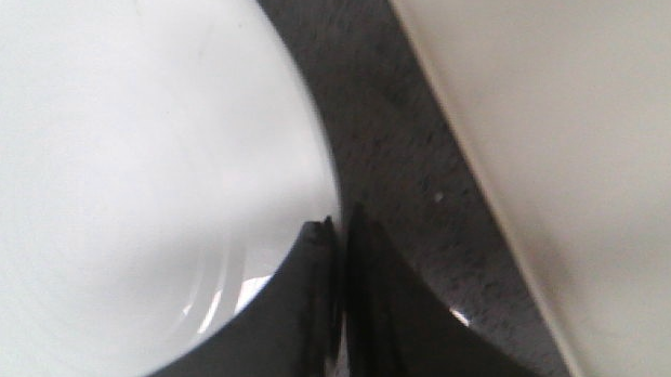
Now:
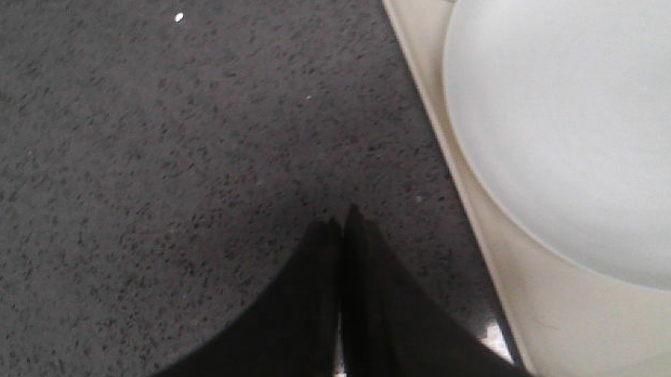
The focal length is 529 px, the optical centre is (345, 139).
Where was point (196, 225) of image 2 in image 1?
hidden
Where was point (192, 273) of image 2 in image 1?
hidden
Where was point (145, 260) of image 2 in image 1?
hidden
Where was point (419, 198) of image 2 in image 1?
[436, 192]
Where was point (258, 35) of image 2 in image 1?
hidden
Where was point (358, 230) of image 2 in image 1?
on the gripper
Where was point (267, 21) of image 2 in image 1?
hidden
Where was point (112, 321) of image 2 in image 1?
hidden
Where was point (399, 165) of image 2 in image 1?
[407, 155]
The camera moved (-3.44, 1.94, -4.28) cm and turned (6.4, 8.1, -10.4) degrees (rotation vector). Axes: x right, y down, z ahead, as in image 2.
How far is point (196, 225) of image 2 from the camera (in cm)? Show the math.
In image 1: hidden, so can't triangulate
Estimated depth ≈ 25.4 cm
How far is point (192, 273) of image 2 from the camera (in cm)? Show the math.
In image 1: hidden, so can't triangulate
Estimated depth ≈ 24.8 cm
